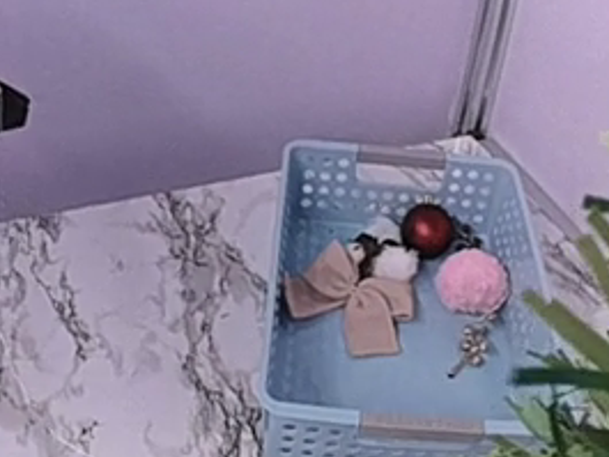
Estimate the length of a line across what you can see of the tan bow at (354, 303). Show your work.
Actual span ≈ 8.7 cm
Opposite edges: (303, 274), (395, 327)
Apparent span = √((395 - 303)² + (327 - 274)²) = 106 px
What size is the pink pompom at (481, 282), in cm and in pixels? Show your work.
Actual span ≈ 6.0 cm
Opposite edges: (437, 282), (509, 282)
Apparent span = 509 - 437 = 72 px
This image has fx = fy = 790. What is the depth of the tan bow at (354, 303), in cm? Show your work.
Depth = focal length · actual span / apparent span = 790 · 8.7 / 106 = 64.8 cm
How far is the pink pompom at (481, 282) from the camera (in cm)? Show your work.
Depth = focal length · actual span / apparent span = 790 · 6.0 / 72 = 65.8 cm
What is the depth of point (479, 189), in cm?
69.2
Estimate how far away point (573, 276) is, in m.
0.682
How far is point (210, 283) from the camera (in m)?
0.674
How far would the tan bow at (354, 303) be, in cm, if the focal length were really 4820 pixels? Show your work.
Depth = focal length · actual span / apparent span = 4820 · 8.7 / 106 = 395.6 cm
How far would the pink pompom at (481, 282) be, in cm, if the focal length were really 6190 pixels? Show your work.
Depth = focal length · actual span / apparent span = 6190 · 6.0 / 72 = 515.8 cm
